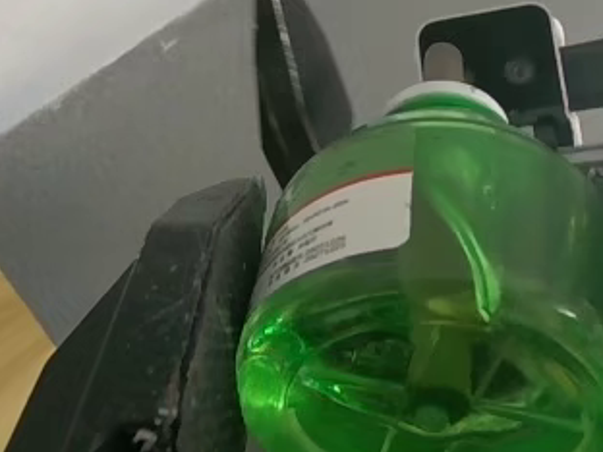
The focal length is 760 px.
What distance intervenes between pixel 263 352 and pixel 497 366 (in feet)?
0.076

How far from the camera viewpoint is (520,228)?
7.7 centimetres

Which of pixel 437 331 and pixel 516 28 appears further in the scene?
pixel 516 28

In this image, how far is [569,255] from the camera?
7.7cm

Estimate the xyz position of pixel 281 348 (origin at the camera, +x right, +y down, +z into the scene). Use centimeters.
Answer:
(-0.2, 1.2, 7.9)

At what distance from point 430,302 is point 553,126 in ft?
0.535

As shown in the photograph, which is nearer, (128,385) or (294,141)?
(128,385)

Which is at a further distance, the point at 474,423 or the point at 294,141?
the point at 294,141

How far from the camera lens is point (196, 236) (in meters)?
0.079

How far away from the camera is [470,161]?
8.3 cm

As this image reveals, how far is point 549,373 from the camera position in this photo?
0.075 m

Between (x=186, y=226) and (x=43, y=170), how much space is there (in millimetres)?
750

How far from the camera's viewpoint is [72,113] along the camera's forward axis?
0.775m

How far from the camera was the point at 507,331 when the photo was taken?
0.235 ft

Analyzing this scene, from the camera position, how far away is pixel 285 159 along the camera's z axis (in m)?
0.141

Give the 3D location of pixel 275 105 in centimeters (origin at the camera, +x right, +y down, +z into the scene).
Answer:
(-0.5, -2.2, 13.9)

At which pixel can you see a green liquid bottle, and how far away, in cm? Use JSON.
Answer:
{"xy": [430, 329], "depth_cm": 7.4}

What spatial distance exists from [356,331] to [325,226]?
11 millimetres
